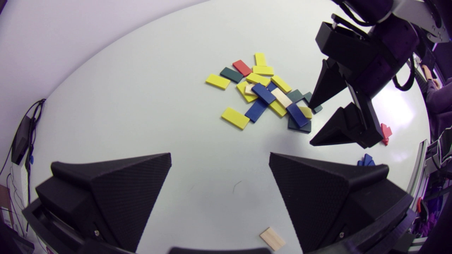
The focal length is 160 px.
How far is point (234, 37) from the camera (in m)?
0.362
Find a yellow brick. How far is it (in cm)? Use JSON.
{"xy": [231, 115], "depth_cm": 25.8}
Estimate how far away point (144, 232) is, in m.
0.180
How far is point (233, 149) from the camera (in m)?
0.238
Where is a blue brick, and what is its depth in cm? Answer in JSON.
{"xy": [262, 92], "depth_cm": 26.3}
